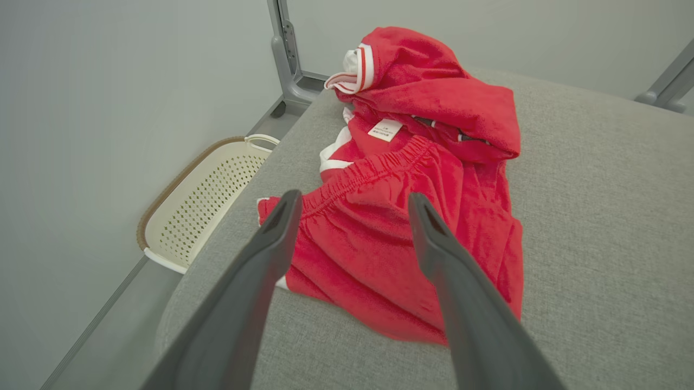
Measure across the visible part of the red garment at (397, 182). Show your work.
Real span ≈ 16.4 cm
Edge pixels: (321, 167), (510, 206)
Span in the image = sqrt((510 - 321)^2 + (206 - 167)^2) = 193 px
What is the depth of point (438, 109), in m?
0.23
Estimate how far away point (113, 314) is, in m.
0.49
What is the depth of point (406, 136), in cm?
26.6
